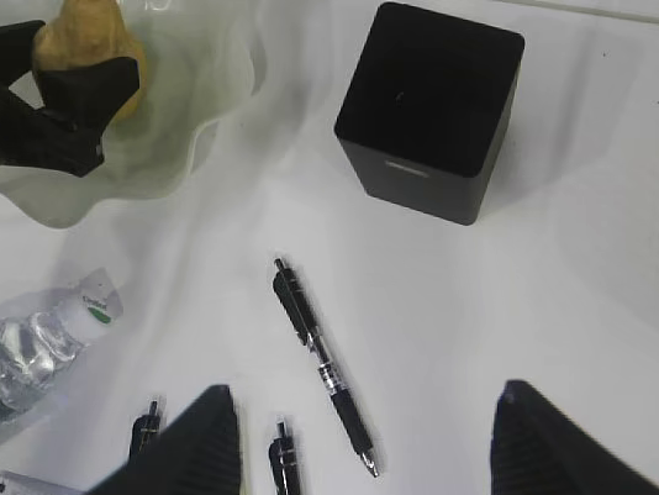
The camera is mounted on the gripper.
the yellow pear vertical misalignment, end effector frame = up by 0.053 meters
gripper advance to level with the yellow pear = 0.273 meters
the yellow pear side relative to gripper (left/right) = left
